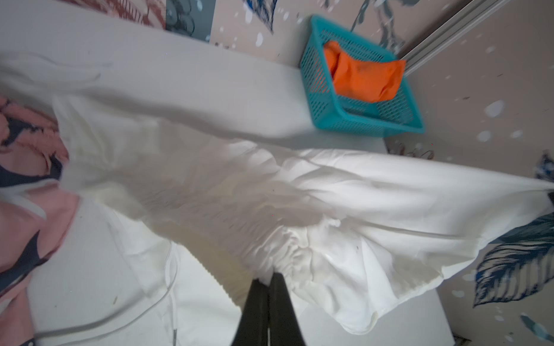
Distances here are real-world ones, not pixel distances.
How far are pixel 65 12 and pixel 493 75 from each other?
856 millimetres

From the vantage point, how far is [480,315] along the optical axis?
0.527 meters

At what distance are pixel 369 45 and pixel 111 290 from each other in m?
0.731

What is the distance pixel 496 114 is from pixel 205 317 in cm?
70.4

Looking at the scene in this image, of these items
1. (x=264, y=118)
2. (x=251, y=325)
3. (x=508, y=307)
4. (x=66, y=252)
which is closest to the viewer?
(x=251, y=325)

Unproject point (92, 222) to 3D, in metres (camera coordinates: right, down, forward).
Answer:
(-0.229, 0.057, 0.244)

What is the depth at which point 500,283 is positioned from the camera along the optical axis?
0.494 meters

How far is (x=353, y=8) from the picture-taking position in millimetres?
470

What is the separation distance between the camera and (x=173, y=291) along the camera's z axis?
24.8cm

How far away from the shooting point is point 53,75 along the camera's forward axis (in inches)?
10.66

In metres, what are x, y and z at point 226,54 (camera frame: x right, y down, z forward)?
(-0.113, -0.246, 0.436)

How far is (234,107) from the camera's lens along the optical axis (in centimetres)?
40.3

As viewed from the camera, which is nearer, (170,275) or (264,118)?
(170,275)

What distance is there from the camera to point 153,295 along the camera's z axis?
9.72 inches

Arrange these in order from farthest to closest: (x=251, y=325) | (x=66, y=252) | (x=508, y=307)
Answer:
(x=508, y=307) → (x=66, y=252) → (x=251, y=325)

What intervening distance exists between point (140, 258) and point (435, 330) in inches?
25.48

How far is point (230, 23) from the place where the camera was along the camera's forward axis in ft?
1.381

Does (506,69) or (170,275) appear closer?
(170,275)

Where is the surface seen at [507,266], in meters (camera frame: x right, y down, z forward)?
(0.539, 0.204, 0.483)

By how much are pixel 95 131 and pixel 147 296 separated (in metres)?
0.198

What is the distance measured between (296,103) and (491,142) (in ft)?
1.531

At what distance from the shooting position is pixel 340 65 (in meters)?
0.480

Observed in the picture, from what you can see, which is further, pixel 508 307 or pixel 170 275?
pixel 508 307
